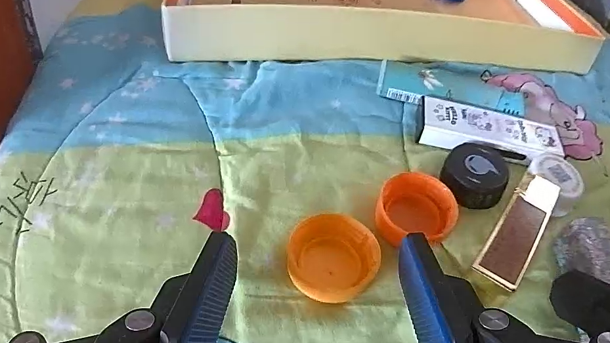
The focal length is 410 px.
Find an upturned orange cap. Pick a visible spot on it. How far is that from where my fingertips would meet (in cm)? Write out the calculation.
Where the fingertips would meet: at (319, 242), depth ~ 13.1 cm
Upturned orange cap: at (333, 268), depth ~ 13.3 cm
Forward = object depth - fingertip depth = 13.3 - 13.1 = 0.2 cm
Right of the fingertips ~ 0.5 cm
Down from the fingertips ~ 1.0 cm
Total distance = sqrt(forward**2 + right**2 + down**2) = sqrt(0.2**2 + 0.5**2 + 1.0**2) = 1.1 cm
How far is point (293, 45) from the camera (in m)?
0.215
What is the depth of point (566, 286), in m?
0.115
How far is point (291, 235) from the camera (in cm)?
13.2
